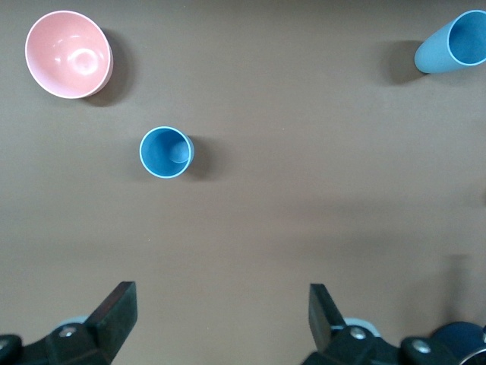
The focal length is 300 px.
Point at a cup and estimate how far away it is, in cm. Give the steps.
Position in the image: (441, 49)
Opposite edges: (447, 24), (457, 69)
Apparent size = √((457 - 447)² + (69 - 24)²) = 46 px
Real size ≈ 7.1 cm
Distance = focal length · real size / apparent size = 300 · 7.1 / 46 = 46.3 cm
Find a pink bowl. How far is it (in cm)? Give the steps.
Position in the image: (68, 51)
Opposite edges: (28, 68), (107, 41)
Apparent size = √((107 - 28)² + (68 - 41)²) = 83 px
Real size ≈ 13.2 cm
Distance = focal length · real size / apparent size = 300 · 13.2 / 83 = 47.7 cm
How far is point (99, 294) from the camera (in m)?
0.592
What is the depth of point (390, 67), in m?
0.539
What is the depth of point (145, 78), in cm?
53.2
